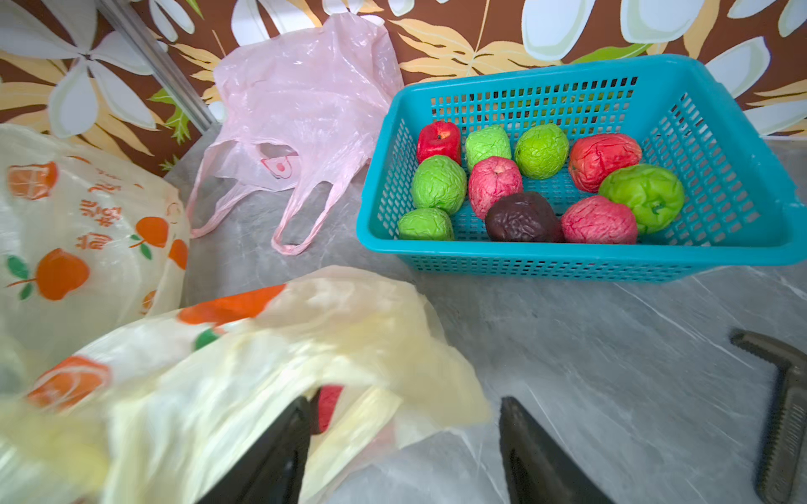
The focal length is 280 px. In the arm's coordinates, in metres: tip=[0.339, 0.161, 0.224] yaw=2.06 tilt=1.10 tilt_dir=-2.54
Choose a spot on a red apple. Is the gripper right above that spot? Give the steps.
Red apple: at (441, 139)
Going straight down, the gripper lands at: (450, 451)
Error right in the picture ≈ 0.024 m (as if seen from straight overhead; perspective puts the point's pixel left of the landing spot)
Error up in the picture ≈ 0.327 m
Picture right, in the arm's axes = (cos(yaw), sin(yaw)) = (cos(2.06), sin(2.06)) = (-0.470, 0.883)
Picture up, in the arm's axes = (-sin(yaw), cos(yaw)) = (-0.883, -0.470)
Move = error right × picture right + error up × picture up = 0.024 × (-0.470, 0.883) + 0.327 × (-0.883, -0.470) = (-0.300, -0.132) m
Goal = tip + move = (0.339, 0.161) + (-0.300, -0.132) = (0.039, 0.029) m
Distance to move = √((-0.300)² + (-0.132)²) = 0.328 m
Lined up (within 0.02 m)? 0.328 ≥ 0.02, so no
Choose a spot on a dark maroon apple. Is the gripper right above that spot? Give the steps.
Dark maroon apple: at (519, 219)
Going straight down, the gripper lands at: (450, 451)
Error right in the picture ≈ 0.095 m
Error up in the picture ≈ 0.186 m
Picture right, in the arm's axes = (cos(yaw), sin(yaw)) = (cos(2.06), sin(2.06)) = (-0.470, 0.883)
Picture up, in the arm's axes = (-sin(yaw), cos(yaw)) = (-0.883, -0.470)
Move = error right × picture right + error up × picture up = 0.095 × (-0.470, 0.883) + 0.186 × (-0.883, -0.470) = (-0.209, -0.004) m
Goal = tip + move = (0.339, 0.161) + (-0.209, -0.004) = (0.130, 0.157) m
Distance to move = √((-0.209)² + (-0.004)²) = 0.209 m
Lined up (within 0.02 m)? 0.209 ≥ 0.02, so no
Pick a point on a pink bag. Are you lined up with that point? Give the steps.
Pink bag: at (309, 86)
Going straight down, the gripper lands at: (450, 451)
Error right in the picture ≈ -0.159 m
Error up in the picture ≈ 0.414 m
Picture right, in the arm's axes = (cos(yaw), sin(yaw)) = (cos(2.06), sin(2.06)) = (-0.470, 0.883)
Picture up, in the arm's axes = (-sin(yaw), cos(yaw)) = (-0.883, -0.470)
Move = error right × picture right + error up × picture up = -0.159 × (-0.470, 0.883) + 0.414 × (-0.883, -0.470) = (-0.291, -0.335) m
Goal = tip + move = (0.339, 0.161) + (-0.291, -0.335) = (0.048, -0.174) m
Distance to move = √((-0.291)² + (-0.335)²) = 0.444 m
Lined up (within 0.02 m)? 0.444 ≥ 0.02, so no
